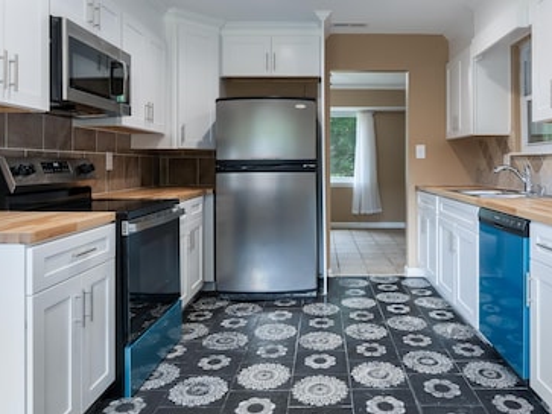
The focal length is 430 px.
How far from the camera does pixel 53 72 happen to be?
2057 millimetres

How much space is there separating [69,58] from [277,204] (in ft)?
5.94

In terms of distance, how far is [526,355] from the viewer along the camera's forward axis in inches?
76.7

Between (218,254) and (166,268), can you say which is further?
(218,254)

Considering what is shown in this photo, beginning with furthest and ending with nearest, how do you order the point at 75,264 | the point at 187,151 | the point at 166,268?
1. the point at 187,151
2. the point at 166,268
3. the point at 75,264

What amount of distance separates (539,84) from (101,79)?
2.38m

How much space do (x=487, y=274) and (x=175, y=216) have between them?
185 centimetres

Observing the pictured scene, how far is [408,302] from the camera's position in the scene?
3.35 meters

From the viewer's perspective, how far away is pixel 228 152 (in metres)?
3.45

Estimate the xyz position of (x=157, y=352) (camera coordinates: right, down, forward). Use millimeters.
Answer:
(-612, 758, 2475)

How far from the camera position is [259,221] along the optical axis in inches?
137

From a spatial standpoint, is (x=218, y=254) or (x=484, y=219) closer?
(x=484, y=219)

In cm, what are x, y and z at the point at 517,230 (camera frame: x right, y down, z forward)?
(113, 11, 193)

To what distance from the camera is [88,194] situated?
2.78 metres

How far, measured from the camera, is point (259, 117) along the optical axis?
11.1 feet

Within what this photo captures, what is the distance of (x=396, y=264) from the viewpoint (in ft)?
15.2

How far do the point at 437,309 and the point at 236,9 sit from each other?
2.80 m

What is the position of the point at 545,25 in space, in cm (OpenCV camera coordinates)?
(143, -97, 209)

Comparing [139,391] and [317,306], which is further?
[317,306]

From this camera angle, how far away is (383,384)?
2151mm

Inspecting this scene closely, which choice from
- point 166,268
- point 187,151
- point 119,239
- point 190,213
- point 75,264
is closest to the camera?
point 75,264

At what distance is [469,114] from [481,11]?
0.78 metres

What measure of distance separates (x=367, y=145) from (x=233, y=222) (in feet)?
13.9
